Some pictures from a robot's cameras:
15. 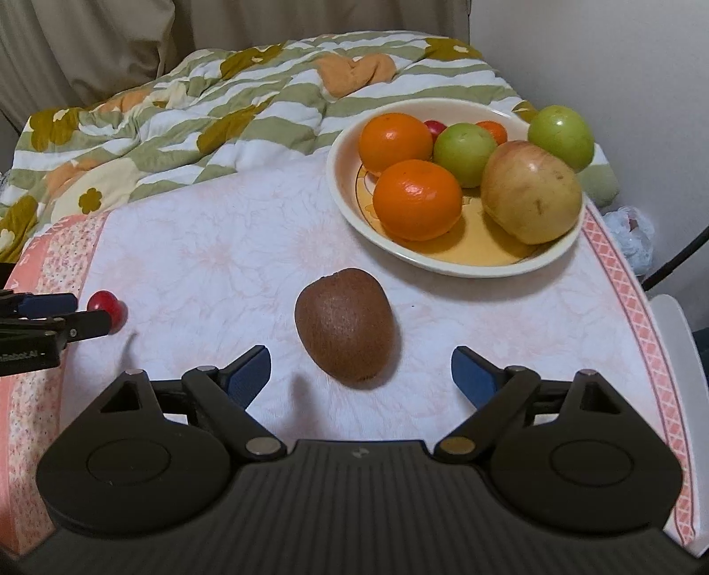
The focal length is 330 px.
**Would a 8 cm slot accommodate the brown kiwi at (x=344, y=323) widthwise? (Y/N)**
Y.

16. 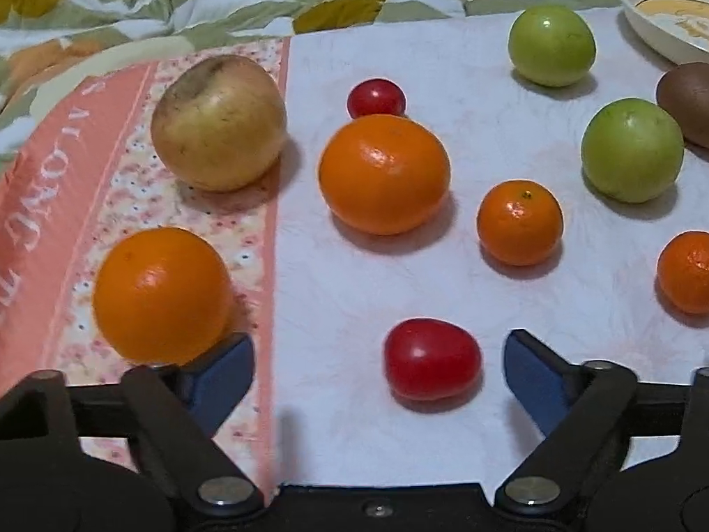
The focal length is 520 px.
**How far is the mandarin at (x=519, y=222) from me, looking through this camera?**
20.9 cm.

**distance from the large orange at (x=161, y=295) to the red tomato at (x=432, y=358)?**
10.0 cm.

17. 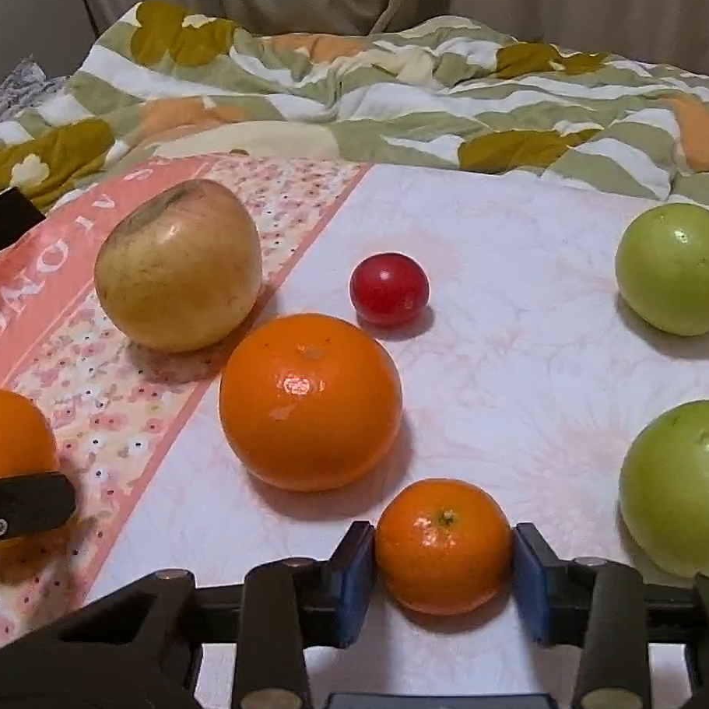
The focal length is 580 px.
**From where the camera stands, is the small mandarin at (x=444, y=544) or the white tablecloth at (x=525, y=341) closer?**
The small mandarin.

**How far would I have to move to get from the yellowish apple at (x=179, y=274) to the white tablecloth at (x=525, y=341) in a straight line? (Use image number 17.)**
13.6 cm.

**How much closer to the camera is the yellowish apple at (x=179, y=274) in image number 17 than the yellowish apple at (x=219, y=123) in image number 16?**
4.0 cm.

